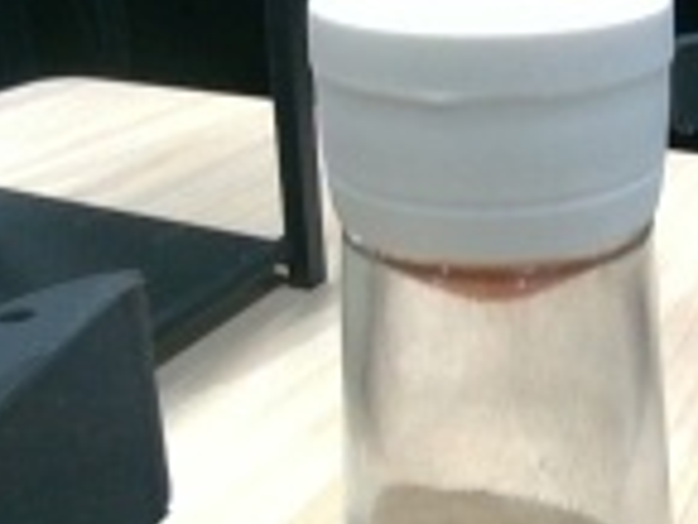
Distance, the surface at x=271, y=286 to the surface at x=180, y=103 (inches)? Answer: 10.9 inches.
Distance, the surface at x=320, y=401 to the surface at x=507, y=93 (inches)? Answer: 7.5 inches.
Distance, the surface at x=296, y=122 to the surface at x=416, y=165 (inches)? Answer: 8.3 inches.
What distance is the surface at x=180, y=103 from the camera at (inches)? Answer: 25.0 inches.
